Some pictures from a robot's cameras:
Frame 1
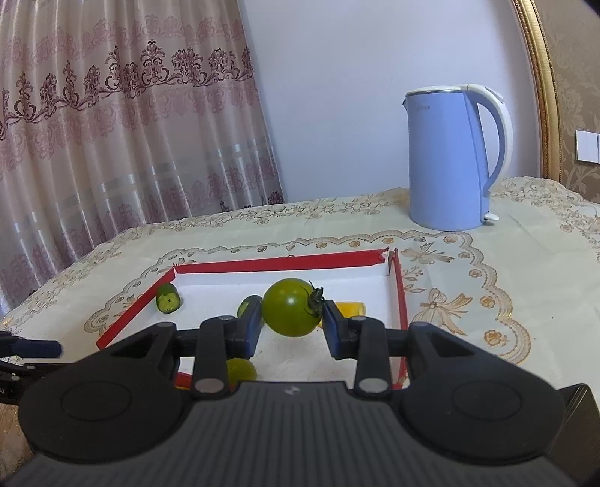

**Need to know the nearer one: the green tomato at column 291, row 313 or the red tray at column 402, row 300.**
the green tomato

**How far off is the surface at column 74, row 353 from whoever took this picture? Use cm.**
approximately 27.9 centimetres

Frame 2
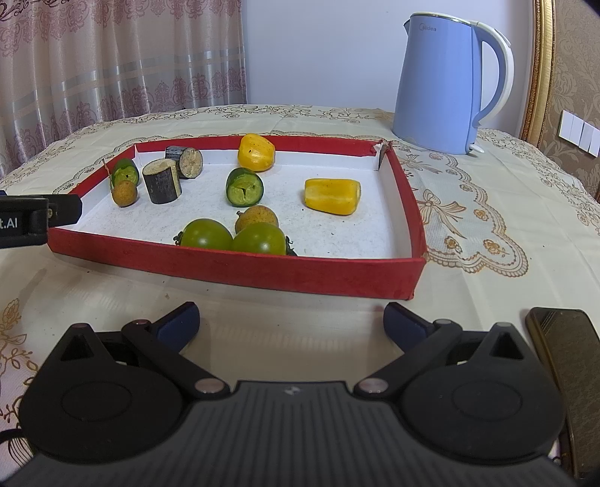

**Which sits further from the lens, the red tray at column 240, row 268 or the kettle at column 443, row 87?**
the kettle

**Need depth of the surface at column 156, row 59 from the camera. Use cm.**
approximately 84.4 centimetres

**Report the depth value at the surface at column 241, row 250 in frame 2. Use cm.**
approximately 16.3 centimetres

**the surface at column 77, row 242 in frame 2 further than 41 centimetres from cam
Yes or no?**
no

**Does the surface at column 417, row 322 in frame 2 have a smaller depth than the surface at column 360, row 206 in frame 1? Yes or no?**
yes

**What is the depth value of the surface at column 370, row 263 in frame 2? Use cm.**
approximately 14.1 centimetres

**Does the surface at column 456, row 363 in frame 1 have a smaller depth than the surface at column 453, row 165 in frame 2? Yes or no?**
yes

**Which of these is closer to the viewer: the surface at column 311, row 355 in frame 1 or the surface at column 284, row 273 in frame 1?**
the surface at column 311, row 355 in frame 1

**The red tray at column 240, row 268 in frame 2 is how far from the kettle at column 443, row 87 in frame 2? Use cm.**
approximately 40.0 centimetres

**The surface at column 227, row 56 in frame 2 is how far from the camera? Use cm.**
approximately 114.0 centimetres

